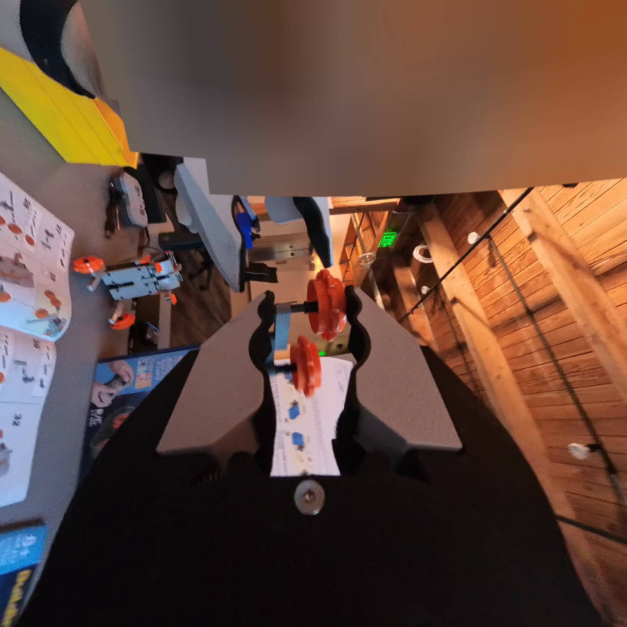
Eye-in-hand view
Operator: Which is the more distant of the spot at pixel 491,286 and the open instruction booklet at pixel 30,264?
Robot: the spot at pixel 491,286
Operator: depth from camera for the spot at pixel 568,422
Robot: 243 centimeters
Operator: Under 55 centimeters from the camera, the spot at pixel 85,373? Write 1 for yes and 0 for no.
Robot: 1
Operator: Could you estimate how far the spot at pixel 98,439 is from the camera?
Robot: 38 centimeters
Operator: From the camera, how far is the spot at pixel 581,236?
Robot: 211 centimeters
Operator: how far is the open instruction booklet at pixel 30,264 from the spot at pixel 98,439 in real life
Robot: 25 centimeters
